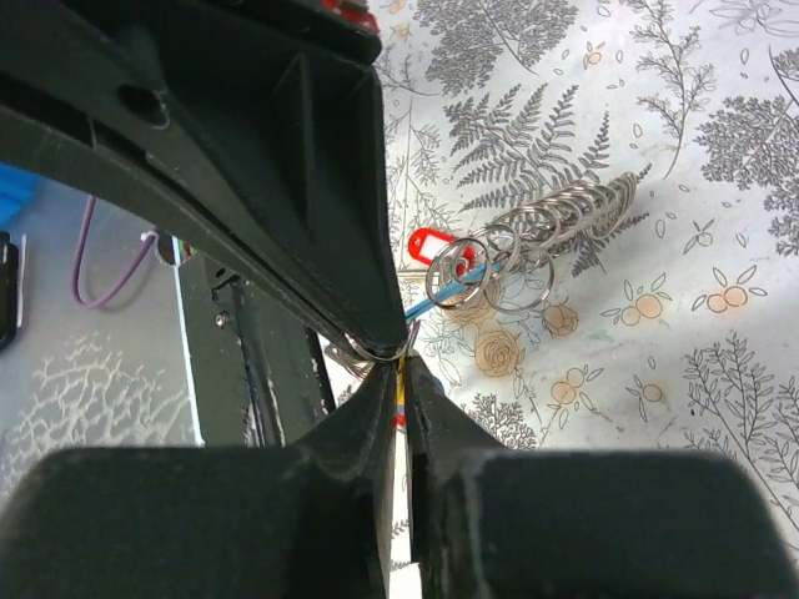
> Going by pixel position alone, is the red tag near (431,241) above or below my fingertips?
Above.
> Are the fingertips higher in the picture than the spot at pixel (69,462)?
Yes.
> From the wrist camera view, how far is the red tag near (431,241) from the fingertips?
About 177 millimetres.
